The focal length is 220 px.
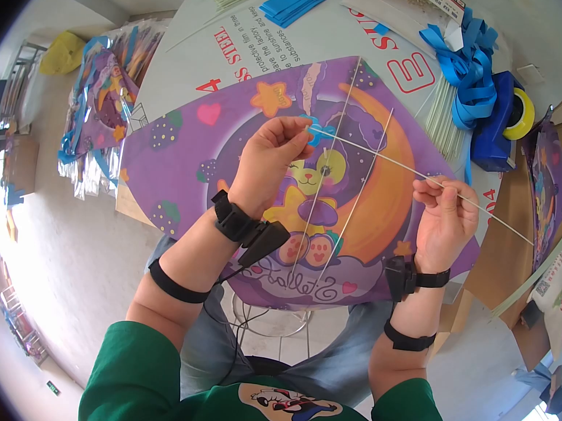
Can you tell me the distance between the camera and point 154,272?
0.255m

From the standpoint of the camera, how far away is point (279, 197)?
35.7cm

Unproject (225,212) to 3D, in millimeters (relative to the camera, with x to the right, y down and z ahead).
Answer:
(-63, 2, 249)

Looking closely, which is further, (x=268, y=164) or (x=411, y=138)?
(x=411, y=138)

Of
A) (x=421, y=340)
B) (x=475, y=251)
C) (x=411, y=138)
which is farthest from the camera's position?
(x=475, y=251)

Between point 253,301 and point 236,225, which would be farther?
point 253,301

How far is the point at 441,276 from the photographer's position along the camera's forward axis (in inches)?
9.14

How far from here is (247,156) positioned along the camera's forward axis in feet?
0.851

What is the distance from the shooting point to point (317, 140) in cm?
33.0

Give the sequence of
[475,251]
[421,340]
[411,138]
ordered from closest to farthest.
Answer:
1. [421,340]
2. [411,138]
3. [475,251]

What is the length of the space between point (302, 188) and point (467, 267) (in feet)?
1.359

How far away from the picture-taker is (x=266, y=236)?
0.896ft

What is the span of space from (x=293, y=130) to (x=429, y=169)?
239mm

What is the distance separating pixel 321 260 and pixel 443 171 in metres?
0.266

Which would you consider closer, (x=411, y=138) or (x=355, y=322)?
(x=411, y=138)

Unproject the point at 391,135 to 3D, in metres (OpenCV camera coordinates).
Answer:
(0.179, -0.125, 0.322)

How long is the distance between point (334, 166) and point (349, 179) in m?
0.032

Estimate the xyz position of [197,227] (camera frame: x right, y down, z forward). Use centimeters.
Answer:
(-10.2, 2.1, 25.7)

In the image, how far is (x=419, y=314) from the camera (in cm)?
25.3

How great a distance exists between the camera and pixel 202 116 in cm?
33.6

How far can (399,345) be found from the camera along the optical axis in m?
0.262

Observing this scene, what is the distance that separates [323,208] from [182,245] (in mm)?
218

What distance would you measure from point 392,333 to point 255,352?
91.9 cm
